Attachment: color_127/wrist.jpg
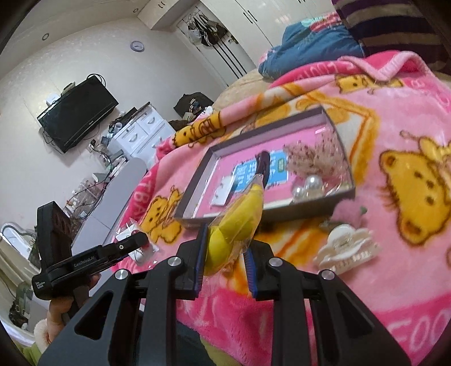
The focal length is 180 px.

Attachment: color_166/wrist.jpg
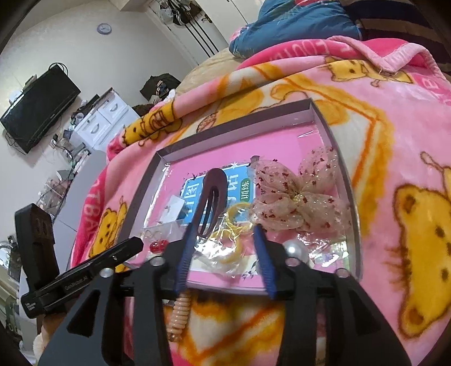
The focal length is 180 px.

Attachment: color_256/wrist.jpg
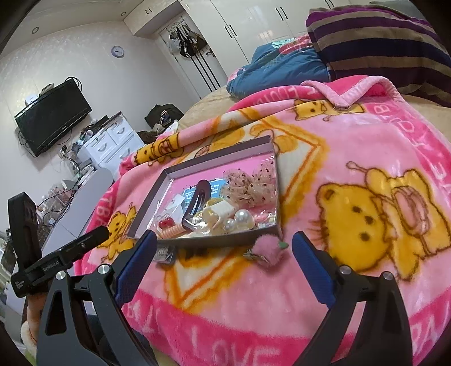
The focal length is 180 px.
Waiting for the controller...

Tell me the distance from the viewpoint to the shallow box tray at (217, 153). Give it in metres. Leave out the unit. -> 0.41
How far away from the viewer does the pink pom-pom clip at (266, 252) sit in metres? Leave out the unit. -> 0.18
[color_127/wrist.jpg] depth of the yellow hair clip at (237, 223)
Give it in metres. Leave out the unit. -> 0.09
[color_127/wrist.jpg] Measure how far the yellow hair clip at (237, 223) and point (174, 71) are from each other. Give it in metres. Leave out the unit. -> 2.91
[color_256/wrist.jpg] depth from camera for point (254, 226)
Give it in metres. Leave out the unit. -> 0.24
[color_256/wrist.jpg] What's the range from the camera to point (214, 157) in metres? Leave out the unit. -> 0.42
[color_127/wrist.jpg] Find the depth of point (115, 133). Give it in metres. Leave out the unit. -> 1.32
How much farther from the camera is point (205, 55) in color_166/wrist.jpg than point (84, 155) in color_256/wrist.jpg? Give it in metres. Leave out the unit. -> 1.44
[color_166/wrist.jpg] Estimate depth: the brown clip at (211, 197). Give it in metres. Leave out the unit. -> 0.21
